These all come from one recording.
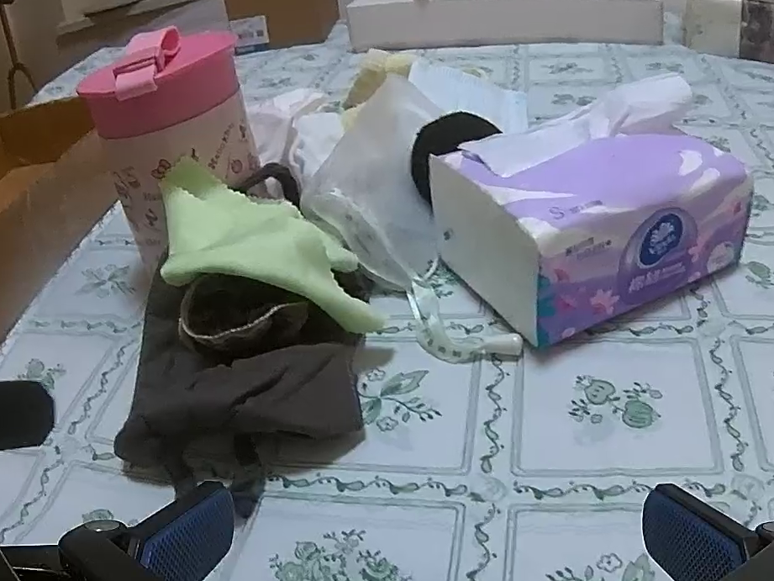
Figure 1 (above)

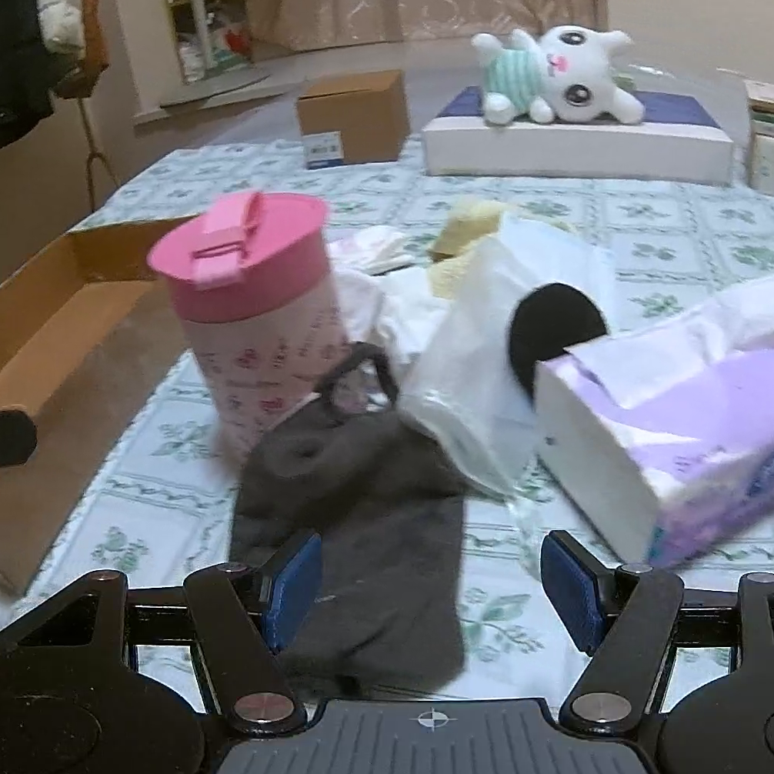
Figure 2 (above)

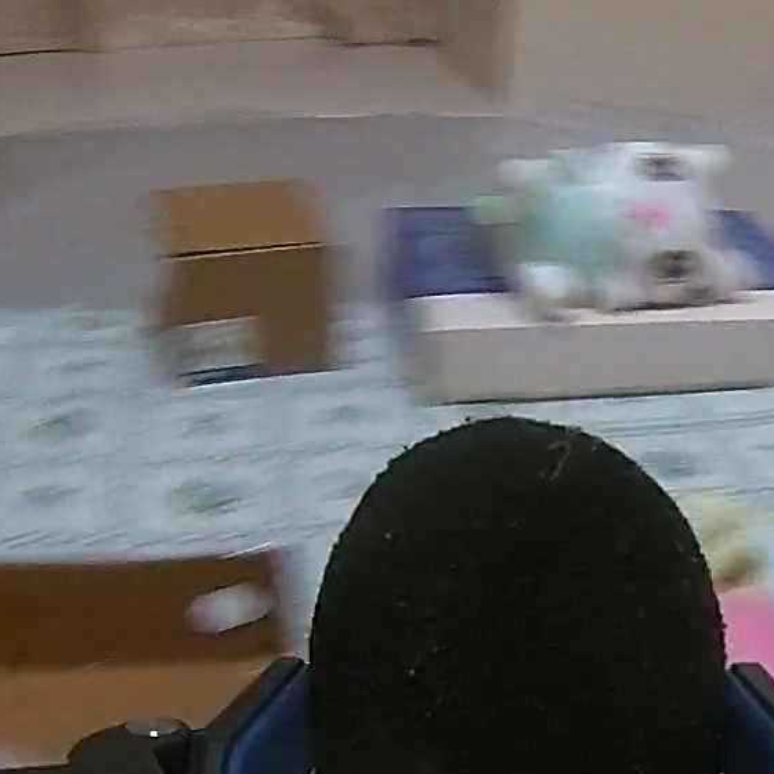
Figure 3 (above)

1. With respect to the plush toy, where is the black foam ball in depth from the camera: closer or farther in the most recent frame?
Closer
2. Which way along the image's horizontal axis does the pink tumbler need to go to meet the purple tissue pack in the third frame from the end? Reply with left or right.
Right
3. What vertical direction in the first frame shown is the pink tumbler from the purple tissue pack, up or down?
Up
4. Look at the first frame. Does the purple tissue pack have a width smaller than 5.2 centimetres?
No
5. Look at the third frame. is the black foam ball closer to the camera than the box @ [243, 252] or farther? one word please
Closer
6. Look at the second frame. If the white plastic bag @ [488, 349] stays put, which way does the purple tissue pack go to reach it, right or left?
Left
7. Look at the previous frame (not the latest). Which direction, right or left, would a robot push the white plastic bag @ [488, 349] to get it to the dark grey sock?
Left
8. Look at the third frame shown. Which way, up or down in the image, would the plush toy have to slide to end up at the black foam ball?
Down
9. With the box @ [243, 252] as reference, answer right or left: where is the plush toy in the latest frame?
Right
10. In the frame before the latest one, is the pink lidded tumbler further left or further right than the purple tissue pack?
Left
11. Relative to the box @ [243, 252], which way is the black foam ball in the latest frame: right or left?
Right
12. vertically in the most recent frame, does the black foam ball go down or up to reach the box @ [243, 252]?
Up
